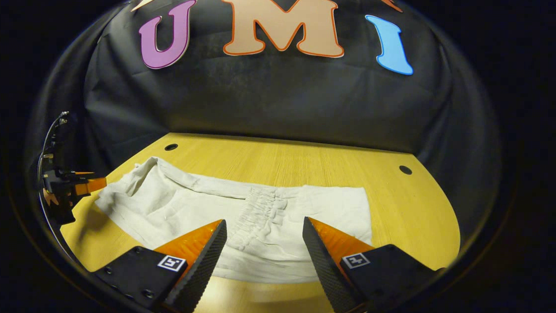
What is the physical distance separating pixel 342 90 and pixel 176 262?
0.567 meters

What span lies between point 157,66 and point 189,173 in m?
0.486

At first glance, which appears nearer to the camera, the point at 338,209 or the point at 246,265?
the point at 246,265

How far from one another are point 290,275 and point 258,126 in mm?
512

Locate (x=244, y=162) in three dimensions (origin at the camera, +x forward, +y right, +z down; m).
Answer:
(0.466, -0.100, 0.020)

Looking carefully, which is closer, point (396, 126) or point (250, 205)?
point (250, 205)

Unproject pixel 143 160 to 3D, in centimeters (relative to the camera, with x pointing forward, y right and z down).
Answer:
(42.9, -48.6, 1.7)

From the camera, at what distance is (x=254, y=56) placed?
0.397 metres

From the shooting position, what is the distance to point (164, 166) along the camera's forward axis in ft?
1.156

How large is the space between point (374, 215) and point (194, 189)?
0.412 m

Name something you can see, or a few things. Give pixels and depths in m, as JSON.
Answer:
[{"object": "elastic waist", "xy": [257, 212], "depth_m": 0.253}, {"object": "trousers", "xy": [183, 207], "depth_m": 0.267}]

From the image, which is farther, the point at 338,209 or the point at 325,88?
the point at 325,88

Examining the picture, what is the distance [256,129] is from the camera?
0.572 meters

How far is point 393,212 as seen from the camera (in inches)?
11.36

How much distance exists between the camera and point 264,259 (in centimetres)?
18.6

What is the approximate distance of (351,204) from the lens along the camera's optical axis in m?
0.281

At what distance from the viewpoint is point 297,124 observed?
1.787 feet

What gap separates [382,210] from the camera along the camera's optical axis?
0.989ft
